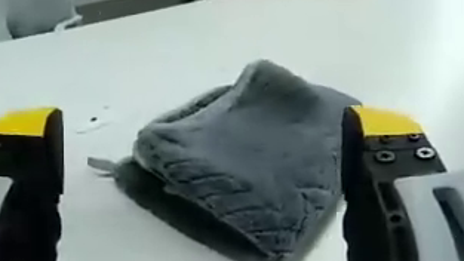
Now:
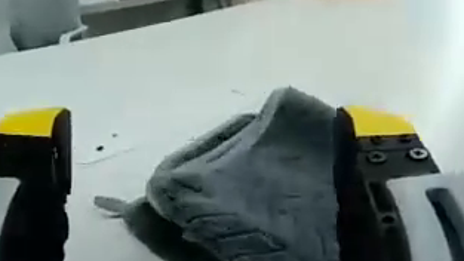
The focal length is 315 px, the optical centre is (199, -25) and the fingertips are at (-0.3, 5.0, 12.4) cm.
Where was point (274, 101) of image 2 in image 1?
[249, 72]
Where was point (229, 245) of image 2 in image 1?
[201, 186]
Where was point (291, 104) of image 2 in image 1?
[263, 73]
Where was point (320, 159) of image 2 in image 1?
[288, 117]
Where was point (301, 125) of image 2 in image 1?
[272, 89]
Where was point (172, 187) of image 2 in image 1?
[152, 138]
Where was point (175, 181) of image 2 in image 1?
[155, 133]
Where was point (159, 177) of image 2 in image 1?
[142, 132]
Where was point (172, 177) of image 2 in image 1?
[153, 130]
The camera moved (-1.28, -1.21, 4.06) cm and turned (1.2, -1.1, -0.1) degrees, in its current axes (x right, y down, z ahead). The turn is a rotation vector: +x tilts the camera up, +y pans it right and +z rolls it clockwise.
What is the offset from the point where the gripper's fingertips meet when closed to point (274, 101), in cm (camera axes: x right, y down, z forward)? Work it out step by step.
Match in image 1: (249, 72)
Lens distortion: too large to triangulate
Estimated depth ≈ 27.8 cm
Right of the camera ≈ 7.2 cm
Down from the camera ≈ 12.1 cm
From the fingertips = (right, down, depth) − fingertips = (7.2, 12.1, 27.8) − (-0.3, 5.0, 12.4) = (7.5, 7.1, 15.4) cm
Is that point where the fingertips would close? no
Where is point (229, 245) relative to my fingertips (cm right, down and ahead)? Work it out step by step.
Match in image 1: (201, 186)
Lens distortion: too large to triangulate
Estimated depth ≈ 13.1 cm
Right of the camera ≈ 1.7 cm
Down from the camera ≈ 15.6 cm
From the fingertips = (right, down, depth) − fingertips = (1.7, 15.6, 13.1) − (-0.3, 5.0, 12.4) = (2.0, 10.6, 0.7) cm
Is that point where the fingertips would close? no
